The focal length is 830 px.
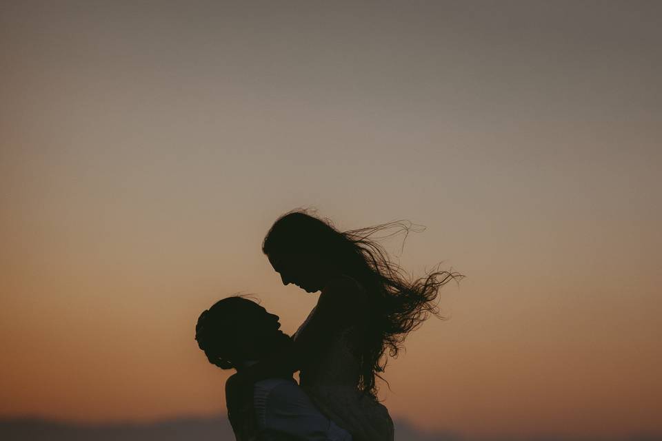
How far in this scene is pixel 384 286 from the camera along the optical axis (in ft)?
16.8

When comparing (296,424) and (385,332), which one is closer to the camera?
(296,424)

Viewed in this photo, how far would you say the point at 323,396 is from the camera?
4570 mm

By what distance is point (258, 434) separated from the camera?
4.21 meters

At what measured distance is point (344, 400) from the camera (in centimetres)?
462

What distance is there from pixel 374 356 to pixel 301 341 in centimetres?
58

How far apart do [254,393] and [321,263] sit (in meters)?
0.99

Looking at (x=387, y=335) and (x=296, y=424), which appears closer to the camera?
(x=296, y=424)

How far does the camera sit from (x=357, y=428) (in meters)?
4.55

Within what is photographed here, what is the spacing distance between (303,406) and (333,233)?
119 cm

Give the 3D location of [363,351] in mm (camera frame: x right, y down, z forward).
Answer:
(194, 780, 4910)

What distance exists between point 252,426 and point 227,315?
60cm

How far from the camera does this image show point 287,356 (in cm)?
444

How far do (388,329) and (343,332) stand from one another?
1.36 ft

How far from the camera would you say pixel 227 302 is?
14.7 ft

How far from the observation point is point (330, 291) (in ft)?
15.5

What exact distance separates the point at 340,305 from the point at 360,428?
27.0 inches

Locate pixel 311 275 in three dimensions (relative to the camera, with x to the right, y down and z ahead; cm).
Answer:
(-12, 33, 490)

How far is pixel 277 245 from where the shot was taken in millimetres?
4910

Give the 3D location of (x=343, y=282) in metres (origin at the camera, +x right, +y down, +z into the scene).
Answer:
(0.07, 0.36, 4.79)
